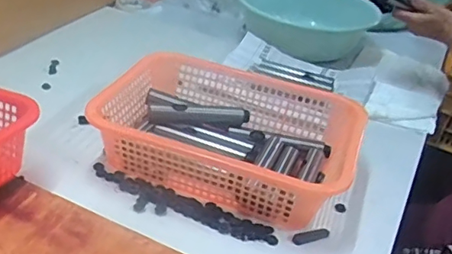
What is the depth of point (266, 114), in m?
0.688
